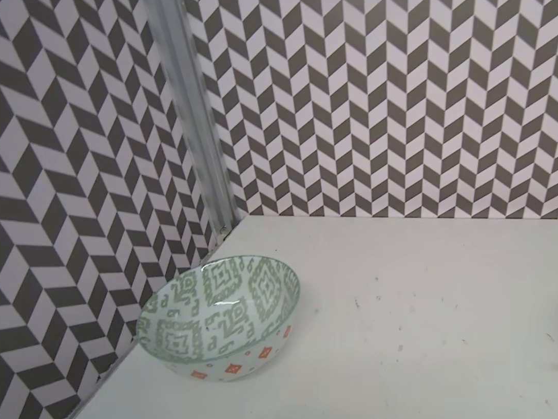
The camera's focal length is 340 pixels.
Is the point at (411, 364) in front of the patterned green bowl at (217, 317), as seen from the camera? Yes
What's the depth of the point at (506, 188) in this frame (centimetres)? 43.7 cm
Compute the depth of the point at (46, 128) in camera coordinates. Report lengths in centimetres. 33.3 cm
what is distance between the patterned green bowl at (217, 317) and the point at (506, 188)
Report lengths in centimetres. 40.8 cm
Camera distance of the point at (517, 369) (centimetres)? 22.7 cm
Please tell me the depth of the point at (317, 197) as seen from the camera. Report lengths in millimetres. 519 mm
